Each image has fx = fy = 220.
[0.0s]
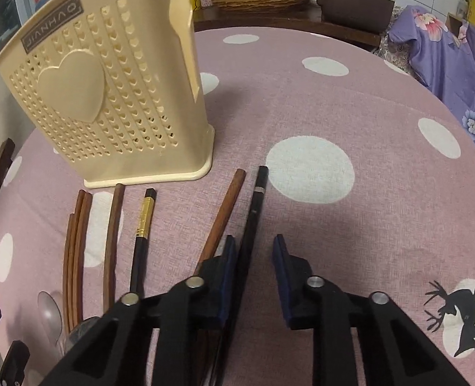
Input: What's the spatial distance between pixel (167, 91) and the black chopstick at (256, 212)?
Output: Somewhere around 9.1 cm.
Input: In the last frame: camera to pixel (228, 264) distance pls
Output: That's 9.6 cm.
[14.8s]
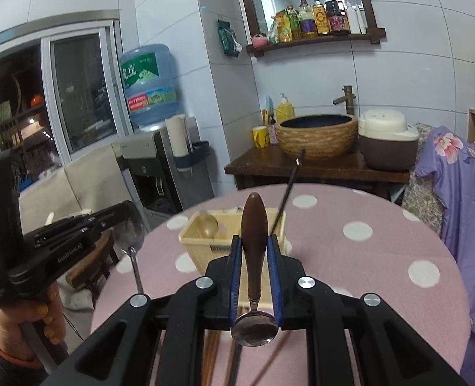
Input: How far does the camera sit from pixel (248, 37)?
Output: Approximately 103.8 cm.
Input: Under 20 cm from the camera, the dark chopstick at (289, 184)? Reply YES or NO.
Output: NO.
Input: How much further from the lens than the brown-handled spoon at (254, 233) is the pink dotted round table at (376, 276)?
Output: Around 18.6 cm, I think.
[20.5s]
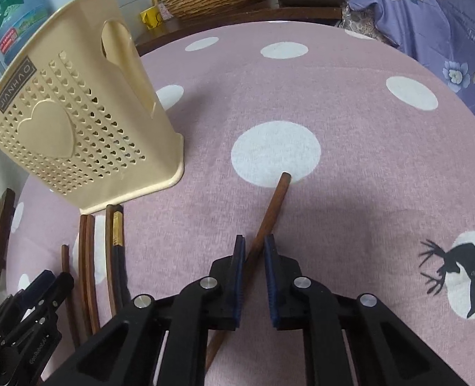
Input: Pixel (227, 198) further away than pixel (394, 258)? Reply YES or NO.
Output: YES.
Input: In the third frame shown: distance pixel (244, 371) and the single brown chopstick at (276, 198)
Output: Close to 11.3 cm.
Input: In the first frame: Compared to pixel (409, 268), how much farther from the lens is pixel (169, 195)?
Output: About 5.4 cm.
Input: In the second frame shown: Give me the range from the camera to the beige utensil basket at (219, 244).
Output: The depth is 26.9 cm.
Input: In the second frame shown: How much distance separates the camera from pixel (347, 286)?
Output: Roughly 31.2 cm.
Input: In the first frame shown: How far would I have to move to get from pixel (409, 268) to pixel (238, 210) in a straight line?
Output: 12.7 cm or so.
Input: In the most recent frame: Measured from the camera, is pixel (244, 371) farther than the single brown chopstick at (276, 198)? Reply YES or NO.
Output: NO.
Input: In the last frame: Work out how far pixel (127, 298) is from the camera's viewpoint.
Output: Depth: 13.3 cm.
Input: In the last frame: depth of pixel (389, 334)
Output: Around 4.7 cm.
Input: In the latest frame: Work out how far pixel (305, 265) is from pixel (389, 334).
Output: Roughly 7.2 cm in a straight line.
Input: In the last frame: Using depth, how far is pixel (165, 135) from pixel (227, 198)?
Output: It's about 7.1 cm.
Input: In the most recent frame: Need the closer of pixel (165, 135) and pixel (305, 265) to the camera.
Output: Pixel (305, 265), by the look of it.
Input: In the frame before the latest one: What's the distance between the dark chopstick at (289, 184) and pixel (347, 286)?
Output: My estimate is 21.0 cm.
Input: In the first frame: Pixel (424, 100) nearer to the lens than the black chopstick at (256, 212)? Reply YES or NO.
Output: NO.
